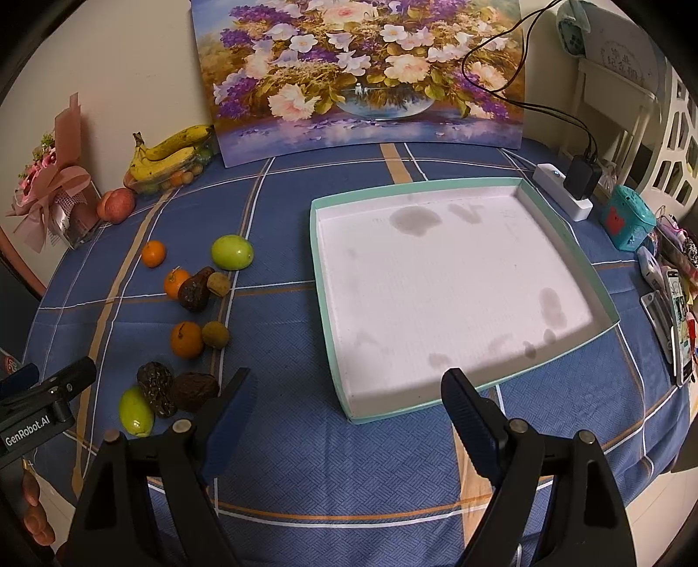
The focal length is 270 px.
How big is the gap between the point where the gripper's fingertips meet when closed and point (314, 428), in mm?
91

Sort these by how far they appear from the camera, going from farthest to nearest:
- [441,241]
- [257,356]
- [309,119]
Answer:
[309,119] → [441,241] → [257,356]

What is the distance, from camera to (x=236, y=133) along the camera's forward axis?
38.8 cm

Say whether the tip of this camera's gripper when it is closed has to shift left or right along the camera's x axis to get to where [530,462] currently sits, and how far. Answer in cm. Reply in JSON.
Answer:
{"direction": "right", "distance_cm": 4.9}

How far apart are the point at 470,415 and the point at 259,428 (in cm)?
17.2

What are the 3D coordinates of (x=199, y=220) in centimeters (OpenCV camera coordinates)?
(-22.4, -11.8, 34.6)

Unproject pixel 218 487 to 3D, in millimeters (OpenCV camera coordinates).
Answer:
(-106, 155, 161)

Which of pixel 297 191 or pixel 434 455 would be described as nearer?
pixel 434 455

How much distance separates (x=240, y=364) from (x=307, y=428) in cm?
8.4

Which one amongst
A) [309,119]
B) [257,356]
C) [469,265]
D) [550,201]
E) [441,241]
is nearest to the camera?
[257,356]

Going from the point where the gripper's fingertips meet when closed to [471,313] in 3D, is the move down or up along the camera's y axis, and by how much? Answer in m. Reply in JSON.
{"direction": "up", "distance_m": 0.024}

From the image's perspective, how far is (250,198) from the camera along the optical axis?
0.355 meters

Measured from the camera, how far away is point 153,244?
0.962 ft

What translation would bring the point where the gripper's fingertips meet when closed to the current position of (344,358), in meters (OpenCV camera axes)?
(-0.004, 0.012, 0.088)

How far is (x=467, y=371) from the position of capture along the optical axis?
200 mm

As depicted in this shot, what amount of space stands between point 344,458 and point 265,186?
1.221 feet

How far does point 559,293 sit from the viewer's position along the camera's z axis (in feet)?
0.741

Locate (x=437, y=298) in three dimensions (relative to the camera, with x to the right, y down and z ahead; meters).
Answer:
(0.083, -0.001, 0.239)

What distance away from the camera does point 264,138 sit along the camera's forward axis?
40.2 cm

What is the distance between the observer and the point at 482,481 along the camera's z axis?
5.90 inches

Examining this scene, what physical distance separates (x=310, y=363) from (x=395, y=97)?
0.435 meters

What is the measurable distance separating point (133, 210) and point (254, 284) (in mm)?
438

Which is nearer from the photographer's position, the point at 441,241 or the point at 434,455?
the point at 434,455

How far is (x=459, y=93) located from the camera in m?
0.339

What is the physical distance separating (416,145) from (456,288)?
311 mm

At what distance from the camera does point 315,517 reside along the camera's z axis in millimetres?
148

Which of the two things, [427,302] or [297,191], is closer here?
[427,302]
